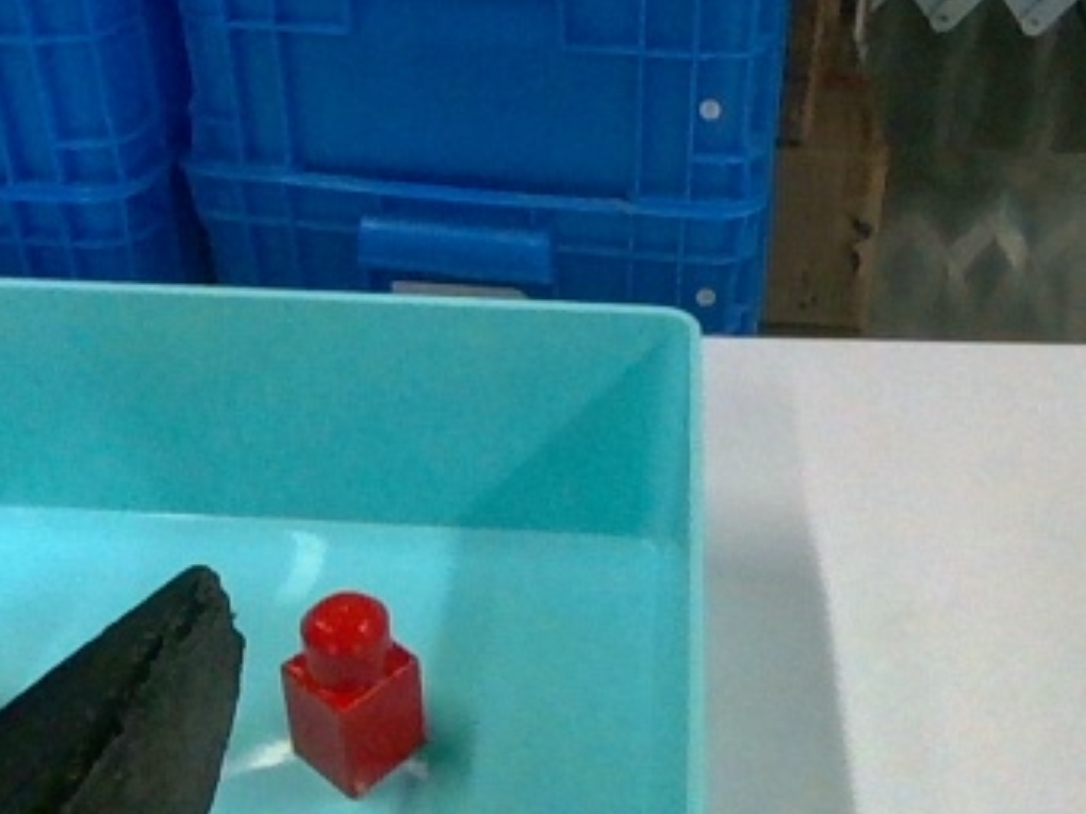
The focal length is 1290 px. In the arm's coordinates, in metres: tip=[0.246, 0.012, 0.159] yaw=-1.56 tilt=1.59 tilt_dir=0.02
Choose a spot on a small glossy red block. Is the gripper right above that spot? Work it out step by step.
Small glossy red block: at (352, 681)
Spot straight below the gripper: below the picture
Error right in the picture ≈ -0.091 m
Error up in the picture ≈ 0.201 m
Picture right, in the arm's axes = (cos(yaw), sin(yaw)) = (cos(-1.56), sin(-1.56)) = (0.011, -1.000)
Picture up, in the arm's axes = (-sin(yaw), cos(yaw)) = (1.000, 0.011)
Move = error right · picture right + error up · picture up = -0.091 · (0.011, -1.000) + 0.201 · (1.000, 0.011) = (0.200, 0.093) m
Target = tip + move = (0.246, 0.012) + (0.200, 0.093) = (0.446, 0.105) m
Length of the move = √(0.200² + 0.093²) = 0.221 m
Lined up (within 0.02 m)? 0.221 ≥ 0.02, so no
